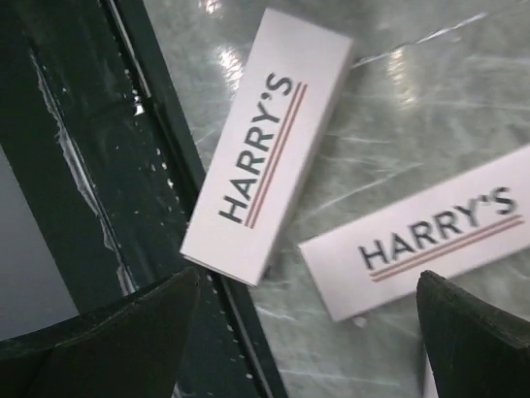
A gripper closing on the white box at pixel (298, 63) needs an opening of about 5.8 cm.
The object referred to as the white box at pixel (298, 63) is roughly 16.5 cm long.
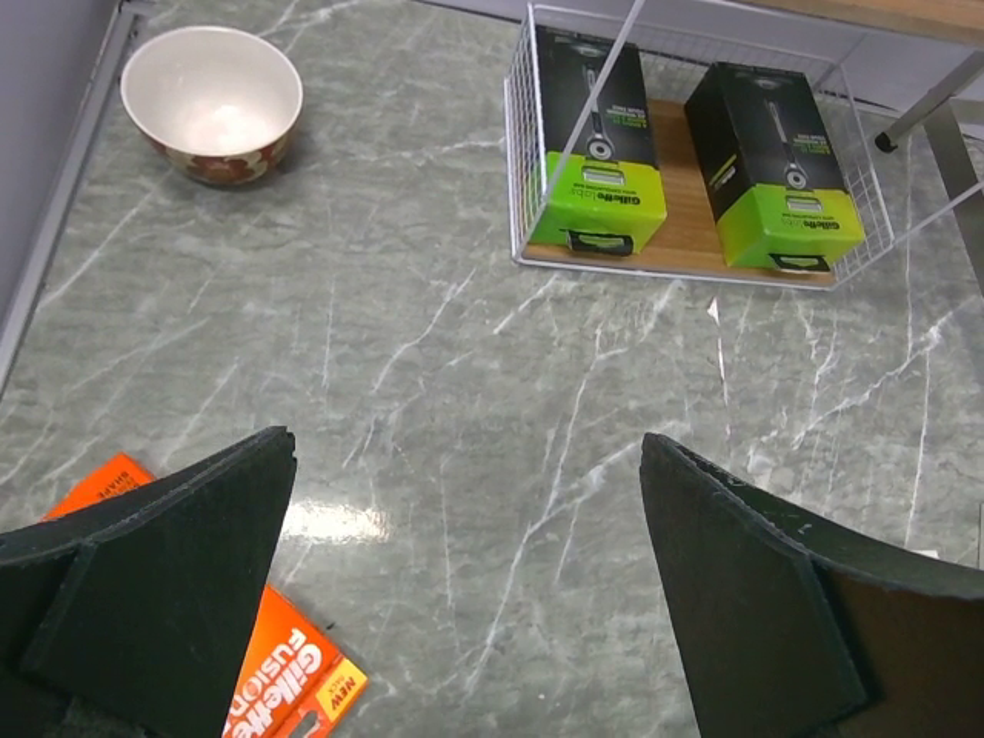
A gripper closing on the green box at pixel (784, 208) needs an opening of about 10.9 cm.
